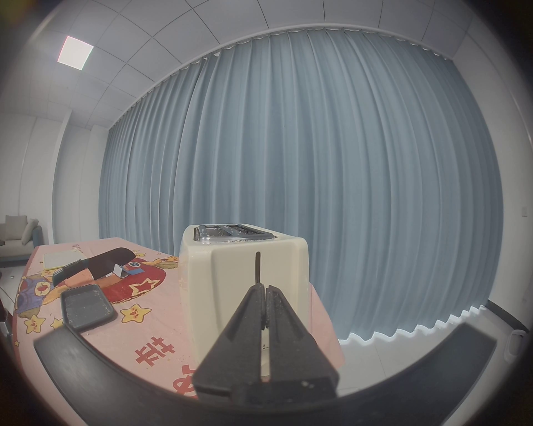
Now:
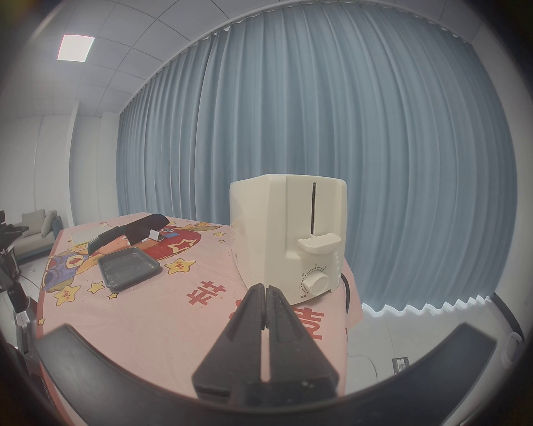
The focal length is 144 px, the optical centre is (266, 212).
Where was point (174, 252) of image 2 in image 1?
[133, 295]
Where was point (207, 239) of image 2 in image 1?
[170, 281]
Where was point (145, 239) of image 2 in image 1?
[109, 273]
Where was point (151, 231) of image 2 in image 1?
[116, 266]
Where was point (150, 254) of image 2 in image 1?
[108, 295]
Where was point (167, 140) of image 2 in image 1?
[150, 162]
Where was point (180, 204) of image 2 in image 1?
[158, 230]
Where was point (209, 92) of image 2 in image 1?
[193, 117]
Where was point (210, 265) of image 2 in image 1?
[164, 317]
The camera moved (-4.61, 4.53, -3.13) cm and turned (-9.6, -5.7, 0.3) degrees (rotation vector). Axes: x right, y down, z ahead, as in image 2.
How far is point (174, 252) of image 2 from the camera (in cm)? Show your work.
Match in image 1: (133, 295)
Lens distortion: too large to triangulate
Depth ≈ 30.1 cm
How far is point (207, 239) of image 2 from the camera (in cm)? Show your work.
Match in image 1: (170, 281)
Lens distortion: too large to triangulate
Depth ≈ 39.3 cm
